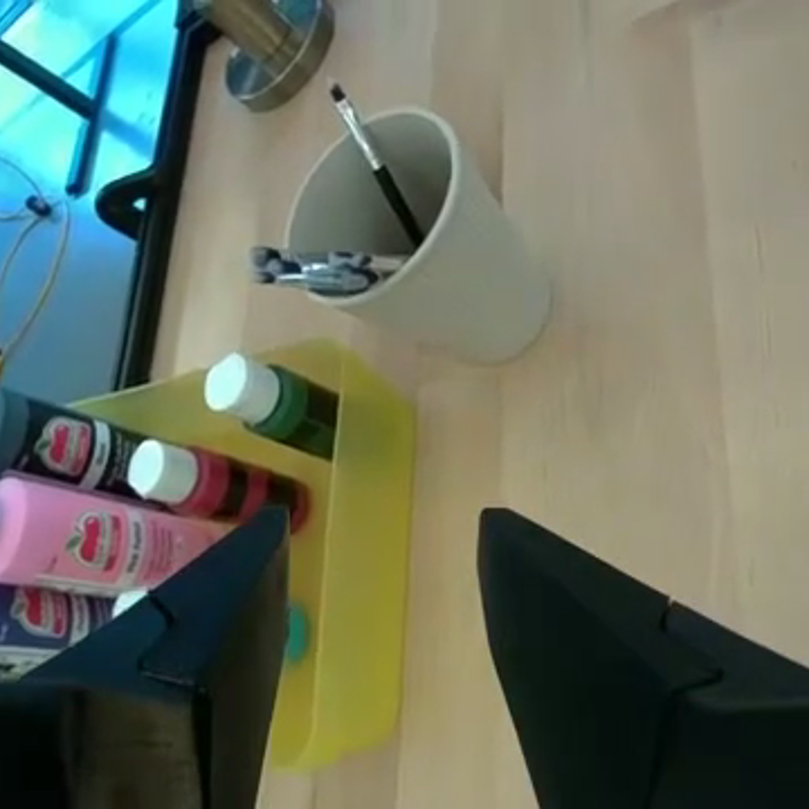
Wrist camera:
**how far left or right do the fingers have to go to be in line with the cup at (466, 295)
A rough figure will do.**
Close to 5 cm right.

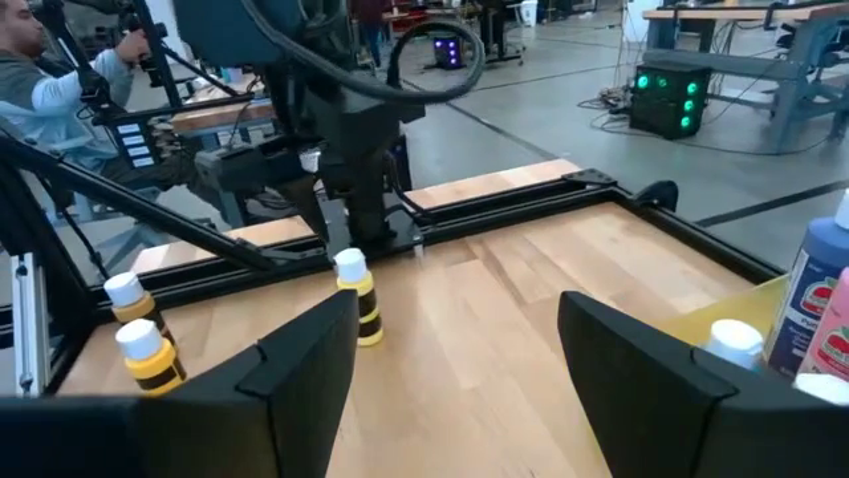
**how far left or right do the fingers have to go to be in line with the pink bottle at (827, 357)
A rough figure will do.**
Close to 23 cm right.

